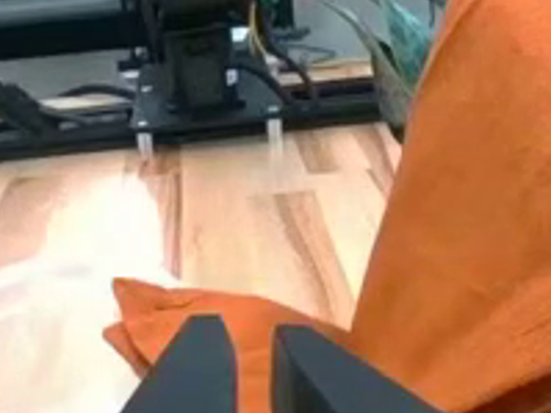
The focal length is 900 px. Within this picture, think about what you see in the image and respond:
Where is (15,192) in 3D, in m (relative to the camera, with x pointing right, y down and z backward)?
(-0.206, -0.011, -0.686)

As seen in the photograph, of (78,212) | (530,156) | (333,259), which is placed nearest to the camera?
(530,156)

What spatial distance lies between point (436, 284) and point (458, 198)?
24 millimetres

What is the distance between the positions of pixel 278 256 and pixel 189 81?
0.248 meters

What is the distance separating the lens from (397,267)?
26.7 centimetres

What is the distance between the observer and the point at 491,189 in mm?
220

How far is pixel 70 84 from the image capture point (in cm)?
98.3

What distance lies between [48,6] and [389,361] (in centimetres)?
94.1

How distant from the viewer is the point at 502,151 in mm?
217

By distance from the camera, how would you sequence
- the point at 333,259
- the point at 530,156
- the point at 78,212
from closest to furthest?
1. the point at 530,156
2. the point at 333,259
3. the point at 78,212

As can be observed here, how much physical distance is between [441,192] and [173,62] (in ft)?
1.729

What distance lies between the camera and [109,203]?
65.3 centimetres

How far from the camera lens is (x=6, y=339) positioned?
0.479m

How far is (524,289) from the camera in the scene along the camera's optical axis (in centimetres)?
19.4

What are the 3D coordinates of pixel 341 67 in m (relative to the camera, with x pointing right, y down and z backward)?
(0.059, -0.130, -0.860)

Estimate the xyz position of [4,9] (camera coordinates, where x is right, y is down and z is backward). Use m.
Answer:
(-0.344, -0.248, -1.096)

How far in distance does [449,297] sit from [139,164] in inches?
20.37

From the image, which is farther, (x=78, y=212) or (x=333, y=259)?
(x=78, y=212)

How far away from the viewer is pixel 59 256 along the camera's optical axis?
573mm

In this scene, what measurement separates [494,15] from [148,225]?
0.409 m

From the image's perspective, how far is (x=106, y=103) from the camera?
32.57 inches
